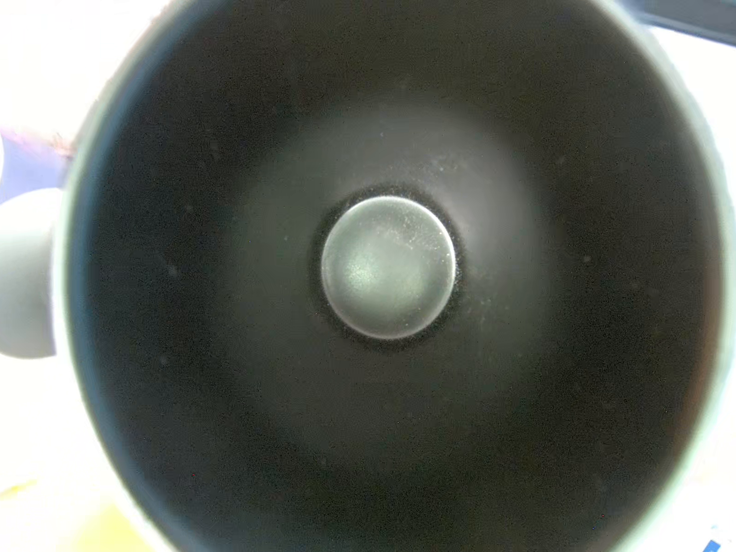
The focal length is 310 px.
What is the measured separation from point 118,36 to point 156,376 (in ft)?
1.28

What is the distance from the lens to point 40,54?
30.2cm

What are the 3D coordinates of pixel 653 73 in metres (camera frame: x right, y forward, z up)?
(0.046, 0.047, 0.031)

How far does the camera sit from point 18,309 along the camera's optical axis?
0.17m

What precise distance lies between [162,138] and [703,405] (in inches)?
3.98

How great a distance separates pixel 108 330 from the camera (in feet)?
0.19

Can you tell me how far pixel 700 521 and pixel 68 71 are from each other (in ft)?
2.19

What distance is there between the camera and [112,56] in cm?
30.1

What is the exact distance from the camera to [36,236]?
0.572ft

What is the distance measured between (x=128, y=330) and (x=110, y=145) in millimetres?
31

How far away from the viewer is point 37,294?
18.2 cm

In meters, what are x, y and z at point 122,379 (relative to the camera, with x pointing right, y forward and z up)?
(-0.042, 0.057, -0.017)

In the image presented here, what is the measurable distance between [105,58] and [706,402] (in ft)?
1.47

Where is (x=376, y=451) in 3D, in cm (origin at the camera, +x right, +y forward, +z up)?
(0.3, 8.7, -4.5)

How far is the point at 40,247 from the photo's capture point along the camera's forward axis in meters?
0.18

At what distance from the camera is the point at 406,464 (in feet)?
0.26

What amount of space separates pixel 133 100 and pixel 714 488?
1.422 feet

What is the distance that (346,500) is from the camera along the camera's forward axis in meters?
0.07

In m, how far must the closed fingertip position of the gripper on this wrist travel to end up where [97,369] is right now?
0.07

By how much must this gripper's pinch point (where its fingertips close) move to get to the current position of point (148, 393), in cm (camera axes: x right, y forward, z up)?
(-4.4, -3.6, 2.8)
